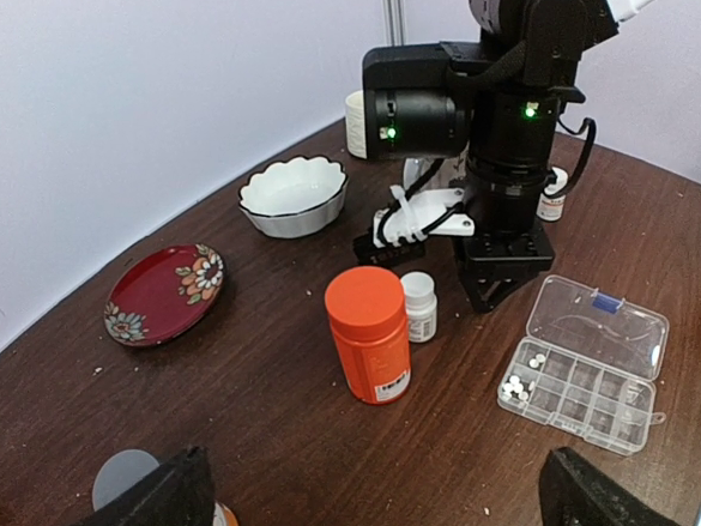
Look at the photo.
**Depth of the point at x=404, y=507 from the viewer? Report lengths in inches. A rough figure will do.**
The depth is 10 inches.

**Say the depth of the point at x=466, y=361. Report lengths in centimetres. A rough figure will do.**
33 centimetres.

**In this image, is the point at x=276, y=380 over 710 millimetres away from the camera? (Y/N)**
N

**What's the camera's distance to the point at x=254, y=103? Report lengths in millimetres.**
Maybe 629 millimetres.

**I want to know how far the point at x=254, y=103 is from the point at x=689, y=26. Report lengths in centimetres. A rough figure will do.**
It's about 72 centimetres.

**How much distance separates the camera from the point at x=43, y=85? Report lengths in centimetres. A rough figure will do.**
Somewhere near 38 centimetres.

